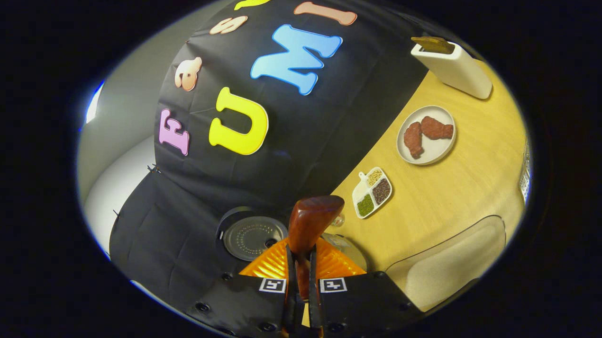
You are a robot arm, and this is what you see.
**Is point (220, 223) nearer than 60 cm to the camera or not? (yes/no)**
yes

**Between point (369, 226) and point (177, 144), which is nearer the lens?**
point (369, 226)

**Looking at this photo, would you say point (407, 201) is nearer to the camera than point (306, 191)? (yes/no)**
yes

**How far apart, point to point, are point (220, 223) and point (388, 181)? (in cm)**
approximately 50.6 cm

**What depth would a depth sensor at the camera report for point (388, 181)? (in cm)**
approximately 42.0 cm

**What's the camera depth reading for point (404, 151)? (in cm)**
approximately 38.5 cm

